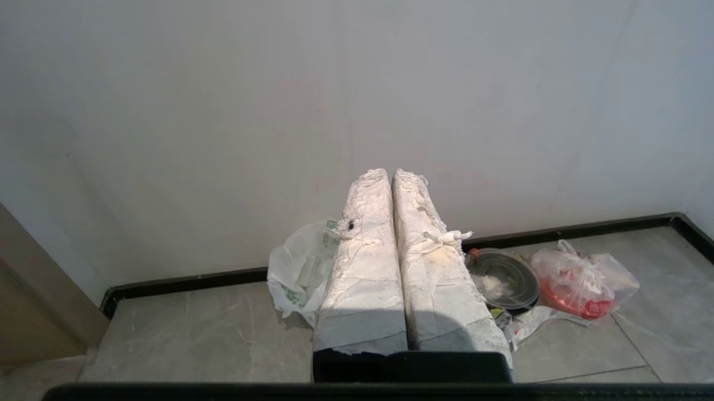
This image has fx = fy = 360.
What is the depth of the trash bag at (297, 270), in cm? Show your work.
Real size ≈ 21.7 cm
Edge pixels: (284, 317), (311, 224)
Size in pixels = √((311 - 284)² + (317 - 224)²) = 97 px
Depth = focal length · real size / size in pixels = 360 · 21.7 / 97 = 80.5 cm
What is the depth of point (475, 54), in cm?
66.5
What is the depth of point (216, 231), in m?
0.860
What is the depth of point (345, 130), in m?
0.731
